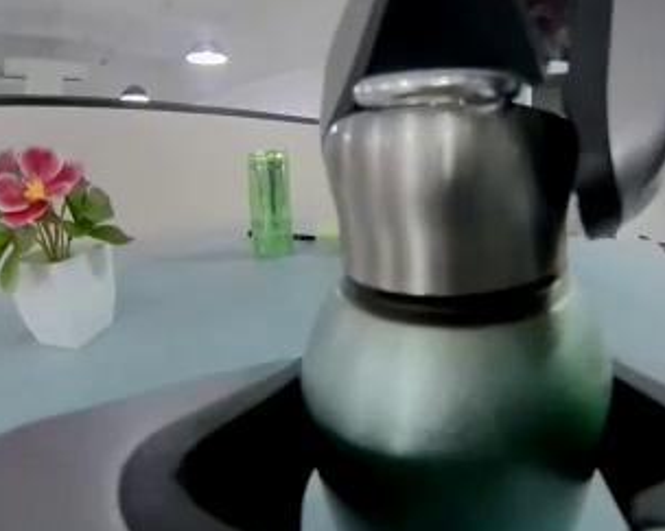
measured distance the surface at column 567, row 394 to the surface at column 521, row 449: 17mm
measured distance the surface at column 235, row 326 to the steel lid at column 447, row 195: 262mm
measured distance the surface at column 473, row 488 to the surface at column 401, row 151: 83mm
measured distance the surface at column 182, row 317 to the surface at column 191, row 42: 5761mm
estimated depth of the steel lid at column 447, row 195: 62mm
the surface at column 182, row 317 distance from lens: 314mm
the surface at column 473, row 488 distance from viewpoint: 73mm
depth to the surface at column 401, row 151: 63mm
